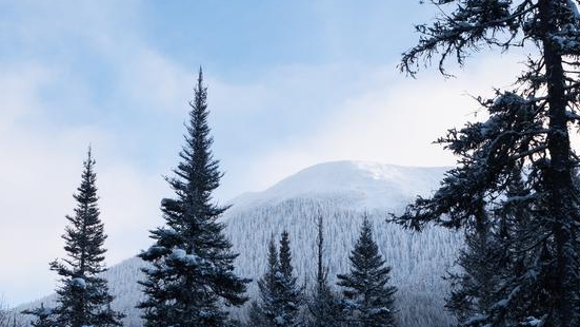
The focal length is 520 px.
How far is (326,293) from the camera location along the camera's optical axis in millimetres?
28759

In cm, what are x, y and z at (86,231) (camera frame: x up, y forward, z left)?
(-412, 3215, 1223)

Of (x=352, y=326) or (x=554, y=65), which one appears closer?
(x=554, y=65)

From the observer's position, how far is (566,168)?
8141mm

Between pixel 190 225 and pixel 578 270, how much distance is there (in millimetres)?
16248

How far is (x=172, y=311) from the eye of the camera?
21.0 m

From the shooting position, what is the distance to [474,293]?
709 inches

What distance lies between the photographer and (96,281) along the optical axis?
100 feet

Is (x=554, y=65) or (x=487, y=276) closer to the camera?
(x=554, y=65)

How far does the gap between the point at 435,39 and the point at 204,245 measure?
51.6ft

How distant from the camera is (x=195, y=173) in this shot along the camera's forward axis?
24553mm

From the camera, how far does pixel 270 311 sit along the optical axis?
30523 mm

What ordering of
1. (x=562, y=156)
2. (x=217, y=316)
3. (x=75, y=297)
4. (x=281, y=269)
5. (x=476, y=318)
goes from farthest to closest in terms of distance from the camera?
(x=281, y=269), (x=75, y=297), (x=217, y=316), (x=476, y=318), (x=562, y=156)

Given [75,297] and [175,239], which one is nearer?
[175,239]

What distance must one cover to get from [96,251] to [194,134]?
460 inches

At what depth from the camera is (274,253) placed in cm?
4676

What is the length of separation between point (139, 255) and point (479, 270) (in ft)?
49.9

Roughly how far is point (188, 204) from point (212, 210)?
4.33 ft

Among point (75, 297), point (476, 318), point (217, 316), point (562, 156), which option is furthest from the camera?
point (75, 297)

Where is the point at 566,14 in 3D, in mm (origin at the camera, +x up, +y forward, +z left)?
(2550, 8773, -4743)

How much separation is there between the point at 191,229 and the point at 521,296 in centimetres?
1583

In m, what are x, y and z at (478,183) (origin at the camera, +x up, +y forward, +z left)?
(-0.33, 8.64, -3.17)

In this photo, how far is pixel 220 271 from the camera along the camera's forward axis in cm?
2206
